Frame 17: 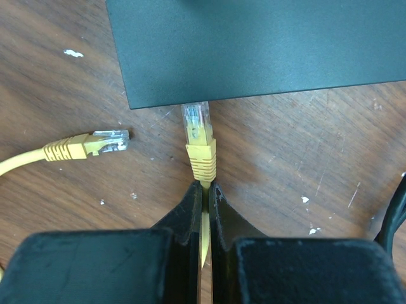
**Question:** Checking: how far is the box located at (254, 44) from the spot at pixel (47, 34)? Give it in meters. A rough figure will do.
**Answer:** 0.10

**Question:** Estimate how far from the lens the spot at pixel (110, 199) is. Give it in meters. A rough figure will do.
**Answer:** 0.16

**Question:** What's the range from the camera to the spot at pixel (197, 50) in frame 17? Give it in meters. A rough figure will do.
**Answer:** 0.10

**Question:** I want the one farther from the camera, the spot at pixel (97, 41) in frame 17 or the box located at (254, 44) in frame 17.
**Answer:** spot at pixel (97, 41) in frame 17

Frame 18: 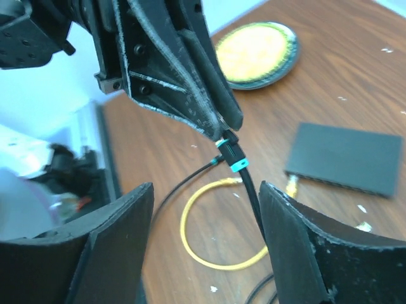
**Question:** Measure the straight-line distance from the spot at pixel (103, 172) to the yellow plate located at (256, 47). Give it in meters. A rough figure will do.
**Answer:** 0.47

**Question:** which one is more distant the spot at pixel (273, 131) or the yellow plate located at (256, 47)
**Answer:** yellow plate located at (256, 47)

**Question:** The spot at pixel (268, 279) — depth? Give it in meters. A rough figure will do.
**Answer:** 0.39

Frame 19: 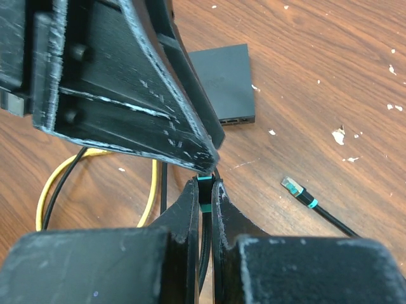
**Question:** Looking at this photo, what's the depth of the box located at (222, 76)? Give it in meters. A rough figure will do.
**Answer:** 0.31

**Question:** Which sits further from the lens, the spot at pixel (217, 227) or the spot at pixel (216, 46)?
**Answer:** spot at pixel (216, 46)

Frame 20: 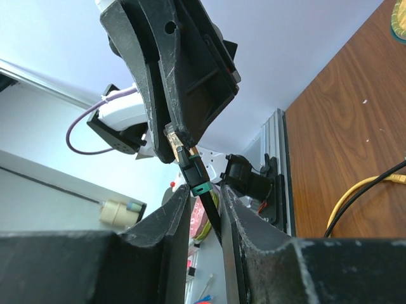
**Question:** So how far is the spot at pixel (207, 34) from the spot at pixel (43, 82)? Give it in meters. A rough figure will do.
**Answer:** 0.90

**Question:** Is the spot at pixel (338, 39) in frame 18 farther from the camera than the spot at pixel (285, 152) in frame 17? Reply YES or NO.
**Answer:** YES

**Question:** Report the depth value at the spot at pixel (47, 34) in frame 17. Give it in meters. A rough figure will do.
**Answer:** 0.12

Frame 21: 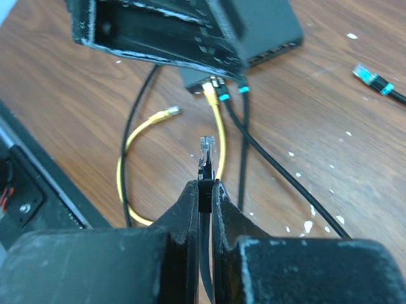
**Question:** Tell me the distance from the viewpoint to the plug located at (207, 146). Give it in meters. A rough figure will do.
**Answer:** 0.13

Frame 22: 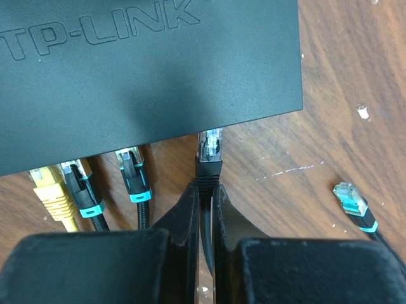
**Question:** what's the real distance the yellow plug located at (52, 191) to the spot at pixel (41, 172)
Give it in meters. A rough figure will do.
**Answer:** 0.01

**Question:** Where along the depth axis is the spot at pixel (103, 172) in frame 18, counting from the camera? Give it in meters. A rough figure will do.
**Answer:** 0.60

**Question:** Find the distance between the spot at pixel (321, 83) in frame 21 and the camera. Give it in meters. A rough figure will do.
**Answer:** 0.30

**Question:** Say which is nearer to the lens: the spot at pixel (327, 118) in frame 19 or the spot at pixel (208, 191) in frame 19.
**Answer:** spot at pixel (208, 191) in frame 19

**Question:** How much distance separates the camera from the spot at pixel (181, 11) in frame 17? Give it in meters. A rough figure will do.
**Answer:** 0.09

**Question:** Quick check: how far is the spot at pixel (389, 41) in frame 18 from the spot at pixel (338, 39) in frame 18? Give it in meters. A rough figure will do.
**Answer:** 0.09

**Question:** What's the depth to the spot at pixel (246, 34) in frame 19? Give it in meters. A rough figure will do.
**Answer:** 0.35

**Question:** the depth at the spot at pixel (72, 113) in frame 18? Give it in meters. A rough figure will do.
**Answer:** 0.77

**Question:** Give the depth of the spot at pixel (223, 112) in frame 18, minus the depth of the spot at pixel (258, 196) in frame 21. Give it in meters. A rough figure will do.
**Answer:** -0.14

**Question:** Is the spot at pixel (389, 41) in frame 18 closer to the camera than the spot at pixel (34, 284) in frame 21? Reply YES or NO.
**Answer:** NO

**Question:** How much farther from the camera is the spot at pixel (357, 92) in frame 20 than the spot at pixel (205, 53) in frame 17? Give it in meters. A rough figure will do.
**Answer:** 0.39

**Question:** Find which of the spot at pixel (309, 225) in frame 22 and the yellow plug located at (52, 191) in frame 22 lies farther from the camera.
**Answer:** spot at pixel (309, 225) in frame 22

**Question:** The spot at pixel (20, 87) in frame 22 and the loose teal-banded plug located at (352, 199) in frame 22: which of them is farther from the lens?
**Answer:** loose teal-banded plug located at (352, 199) in frame 22

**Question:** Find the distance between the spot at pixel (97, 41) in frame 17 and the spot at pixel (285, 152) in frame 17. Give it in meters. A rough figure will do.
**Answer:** 0.11

